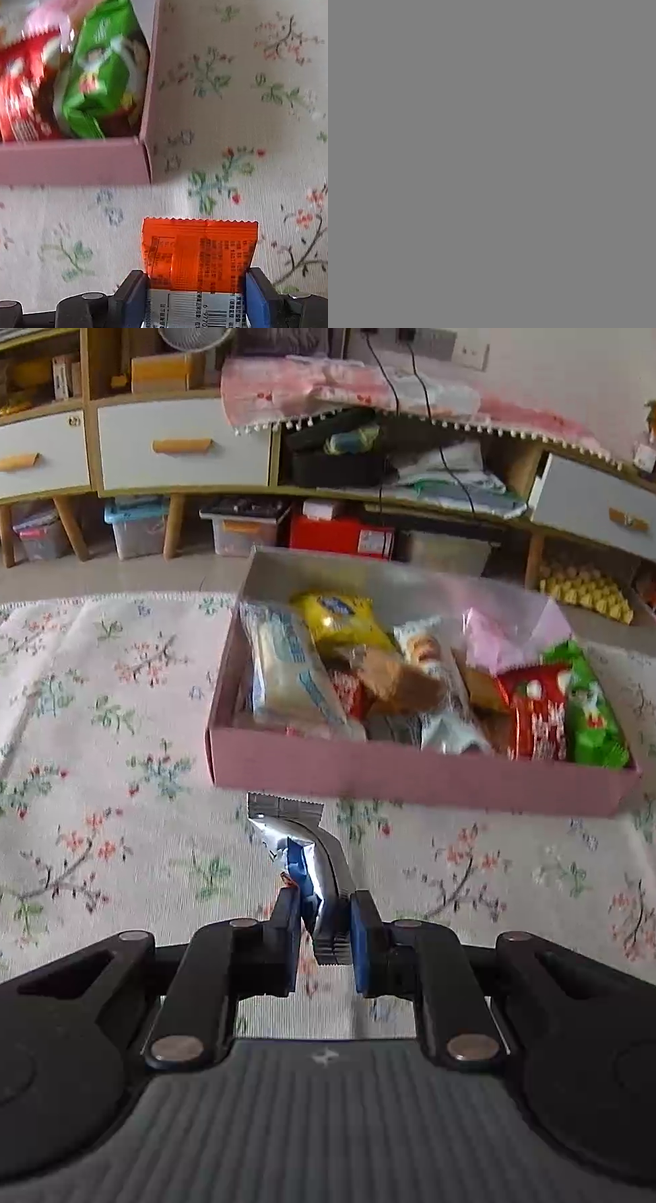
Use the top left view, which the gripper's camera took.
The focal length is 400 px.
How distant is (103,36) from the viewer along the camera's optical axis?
0.213 m

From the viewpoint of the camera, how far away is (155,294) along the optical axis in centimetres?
12.2

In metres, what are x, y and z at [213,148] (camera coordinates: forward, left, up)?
(0.226, -0.028, 0.009)

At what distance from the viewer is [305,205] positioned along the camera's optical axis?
0.201 metres

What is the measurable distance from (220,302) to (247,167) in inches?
4.37

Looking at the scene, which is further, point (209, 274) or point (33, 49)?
point (33, 49)

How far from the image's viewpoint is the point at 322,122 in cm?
22.8

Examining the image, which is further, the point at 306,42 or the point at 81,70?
the point at 306,42

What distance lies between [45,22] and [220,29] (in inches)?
4.87

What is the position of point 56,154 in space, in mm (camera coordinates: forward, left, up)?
(193, 53, 5)

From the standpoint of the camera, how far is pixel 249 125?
0.232 metres

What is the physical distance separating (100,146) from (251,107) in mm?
101

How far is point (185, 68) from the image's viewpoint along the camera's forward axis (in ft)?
0.856

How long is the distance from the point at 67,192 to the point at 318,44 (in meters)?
0.199

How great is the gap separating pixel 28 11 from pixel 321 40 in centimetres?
22.1

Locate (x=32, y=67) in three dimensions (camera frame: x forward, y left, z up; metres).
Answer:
(0.197, 0.069, 0.051)

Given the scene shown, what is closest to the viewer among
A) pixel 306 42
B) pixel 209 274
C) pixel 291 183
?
pixel 209 274

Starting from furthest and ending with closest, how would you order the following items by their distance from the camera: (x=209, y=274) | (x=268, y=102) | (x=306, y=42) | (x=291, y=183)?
1. (x=306, y=42)
2. (x=268, y=102)
3. (x=291, y=183)
4. (x=209, y=274)

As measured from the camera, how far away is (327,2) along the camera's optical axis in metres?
0.289

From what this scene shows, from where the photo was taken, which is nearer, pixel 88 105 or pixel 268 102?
pixel 88 105

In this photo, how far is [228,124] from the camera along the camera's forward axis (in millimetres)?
234

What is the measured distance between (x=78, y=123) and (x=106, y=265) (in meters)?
0.072

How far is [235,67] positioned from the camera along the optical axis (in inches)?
10.13
